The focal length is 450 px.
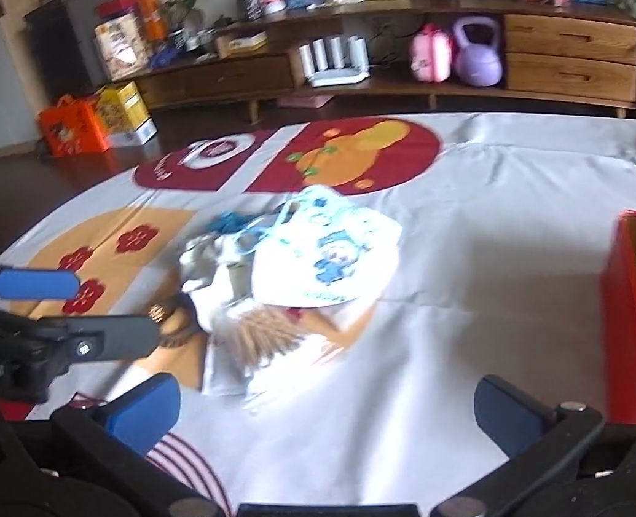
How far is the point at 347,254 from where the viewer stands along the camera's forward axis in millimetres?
348

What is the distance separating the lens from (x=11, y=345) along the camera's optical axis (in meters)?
0.126

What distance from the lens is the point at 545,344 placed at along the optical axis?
0.950 feet

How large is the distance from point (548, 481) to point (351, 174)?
1.581ft

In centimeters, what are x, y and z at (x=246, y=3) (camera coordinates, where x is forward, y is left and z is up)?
(174.3, 31.2, 109.9)

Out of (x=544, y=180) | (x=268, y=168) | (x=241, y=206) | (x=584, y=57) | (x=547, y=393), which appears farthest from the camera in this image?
(x=584, y=57)

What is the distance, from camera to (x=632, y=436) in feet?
0.236

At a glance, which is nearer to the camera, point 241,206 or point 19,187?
point 241,206

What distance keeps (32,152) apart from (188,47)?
4.839ft

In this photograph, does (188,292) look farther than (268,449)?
Yes

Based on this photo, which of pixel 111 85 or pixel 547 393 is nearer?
pixel 547 393

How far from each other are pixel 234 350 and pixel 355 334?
89 mm

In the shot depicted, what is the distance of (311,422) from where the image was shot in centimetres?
28.2

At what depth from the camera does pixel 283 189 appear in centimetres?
52.6

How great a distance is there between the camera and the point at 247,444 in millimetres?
276

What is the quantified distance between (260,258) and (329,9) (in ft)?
5.467

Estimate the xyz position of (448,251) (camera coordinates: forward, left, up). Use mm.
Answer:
(389, -114, 7)

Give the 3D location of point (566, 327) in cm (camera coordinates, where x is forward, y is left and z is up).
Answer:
(29.6, -18.0, -5.0)

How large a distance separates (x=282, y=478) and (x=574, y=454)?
0.222 meters

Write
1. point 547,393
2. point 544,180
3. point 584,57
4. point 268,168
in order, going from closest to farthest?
point 547,393 < point 544,180 < point 268,168 < point 584,57

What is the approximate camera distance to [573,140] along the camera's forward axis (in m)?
0.502

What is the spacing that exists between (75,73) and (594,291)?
259.5 cm

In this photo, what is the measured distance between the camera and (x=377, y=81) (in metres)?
1.744
